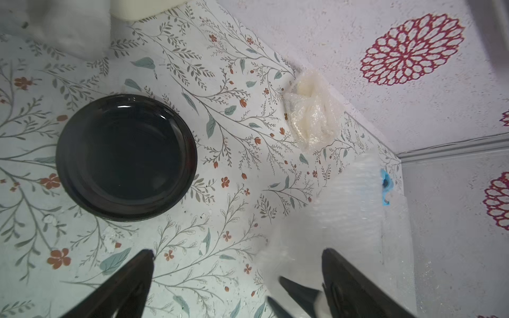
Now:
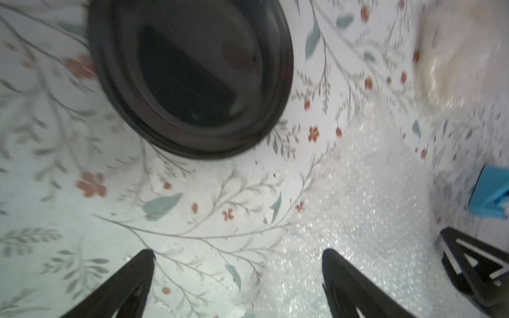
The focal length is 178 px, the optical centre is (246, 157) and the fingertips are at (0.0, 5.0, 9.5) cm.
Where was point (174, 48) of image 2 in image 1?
[112, 156]
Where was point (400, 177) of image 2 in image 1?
[302, 195]
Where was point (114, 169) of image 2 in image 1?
[76, 242]
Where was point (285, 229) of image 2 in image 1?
[218, 255]
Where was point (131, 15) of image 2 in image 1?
[82, 143]
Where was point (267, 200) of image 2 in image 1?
[199, 237]
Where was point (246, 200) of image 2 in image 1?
[182, 240]
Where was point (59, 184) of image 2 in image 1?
[33, 264]
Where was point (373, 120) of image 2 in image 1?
[268, 162]
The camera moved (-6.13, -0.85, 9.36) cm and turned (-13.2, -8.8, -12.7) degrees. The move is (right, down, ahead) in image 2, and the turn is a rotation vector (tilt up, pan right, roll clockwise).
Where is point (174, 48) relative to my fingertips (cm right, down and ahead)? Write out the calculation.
Match in image 1: (112, 156)
Lens distortion: small, but non-square pixels can throw off triangulation
Depth by eye ~ 12.8 cm
Right of the camera ~ -5.2 cm
Down from the camera ~ -7.4 cm
From the fingertips = (right, down, depth) - fingertips = (-5.2, -7.4, 12.8) - (0.0, 5.0, 9.5) = (-5.2, -12.4, 3.3) cm
Between the fingers? no
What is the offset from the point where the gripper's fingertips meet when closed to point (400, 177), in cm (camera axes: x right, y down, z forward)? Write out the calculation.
Match in image 1: (302, 195)
Lens distortion: small
With the camera's turn undone = (302, 195) rotated by (13.2, 8.8, 12.7) degrees = (326, 169)
Parallax in x = 326 - 400 = -74 px
Pixels from centre = 326 - 246 = 80 px
Depth = (focal length * move right - pixels from centre * move ahead) / parallax = (178 * (-6.13) - 80 * 9.36) / (-74) = (-1091.14 - 748.8) / (-74) = -1839.94 / (-74) = 24.9 cm
Right of the camera ~ 21.7 cm
Down from the camera ~ 2.7 cm
From the fingertips = (right, down, depth) - fingertips = (21.7, 2.7, 24.9) - (0.0, 5.0, 9.5) = (21.7, -2.3, 15.4) cm
Between the fingers? no
